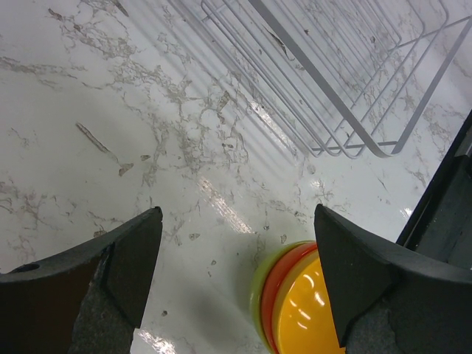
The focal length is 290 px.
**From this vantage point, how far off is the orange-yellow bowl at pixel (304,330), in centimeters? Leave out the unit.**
24.2

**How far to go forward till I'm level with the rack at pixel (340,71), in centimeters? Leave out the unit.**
28.9

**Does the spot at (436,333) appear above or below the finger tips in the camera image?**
Below

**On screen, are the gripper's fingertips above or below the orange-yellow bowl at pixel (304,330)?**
Above

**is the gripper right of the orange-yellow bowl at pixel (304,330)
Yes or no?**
No

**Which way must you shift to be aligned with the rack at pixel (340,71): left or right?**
right

